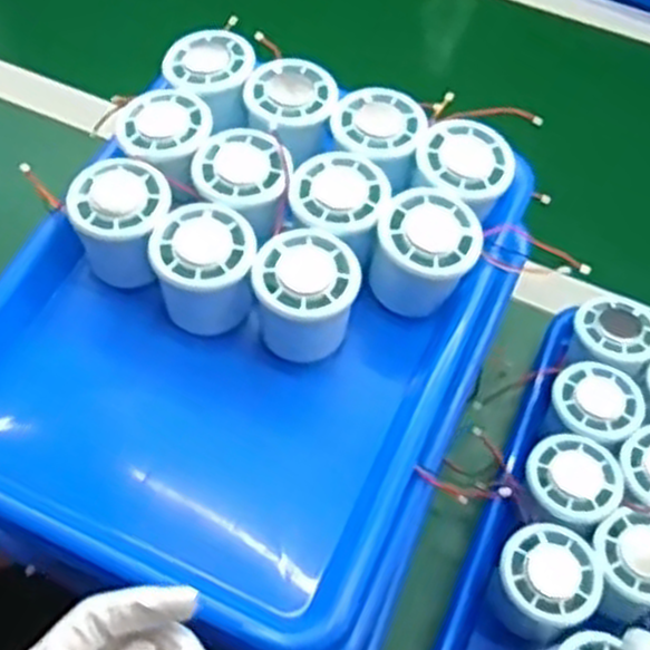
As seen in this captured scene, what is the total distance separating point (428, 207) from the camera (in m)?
0.50

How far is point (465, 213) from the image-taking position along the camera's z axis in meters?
0.50

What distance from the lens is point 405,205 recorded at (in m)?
0.50

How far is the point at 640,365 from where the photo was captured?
1.957 ft

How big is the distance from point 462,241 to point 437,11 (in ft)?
2.11

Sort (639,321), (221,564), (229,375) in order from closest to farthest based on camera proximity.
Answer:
(221,564) < (229,375) < (639,321)

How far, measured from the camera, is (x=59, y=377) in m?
0.51

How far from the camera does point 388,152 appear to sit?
52.6 centimetres

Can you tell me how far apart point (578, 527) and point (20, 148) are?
572 millimetres

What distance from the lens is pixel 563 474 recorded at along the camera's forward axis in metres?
0.55

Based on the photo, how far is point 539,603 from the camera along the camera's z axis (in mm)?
515

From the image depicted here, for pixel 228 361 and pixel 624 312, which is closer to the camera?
pixel 228 361

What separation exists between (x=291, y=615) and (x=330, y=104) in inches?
11.70

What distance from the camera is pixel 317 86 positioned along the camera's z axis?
554mm

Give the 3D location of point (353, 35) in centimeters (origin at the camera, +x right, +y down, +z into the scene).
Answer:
(3.6, -36.5, 111.9)

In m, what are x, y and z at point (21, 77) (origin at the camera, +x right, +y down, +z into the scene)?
(-0.281, -0.229, 0.816)

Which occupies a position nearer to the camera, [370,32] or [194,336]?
[194,336]

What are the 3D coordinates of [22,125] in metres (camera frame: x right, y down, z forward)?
(-0.278, -0.184, 0.814)

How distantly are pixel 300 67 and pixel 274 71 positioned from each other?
1.7 cm

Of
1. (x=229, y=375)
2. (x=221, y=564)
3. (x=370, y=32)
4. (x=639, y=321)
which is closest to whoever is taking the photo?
(x=221, y=564)

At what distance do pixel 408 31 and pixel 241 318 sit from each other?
680mm

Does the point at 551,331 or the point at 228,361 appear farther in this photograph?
the point at 551,331

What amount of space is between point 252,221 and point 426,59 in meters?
0.67
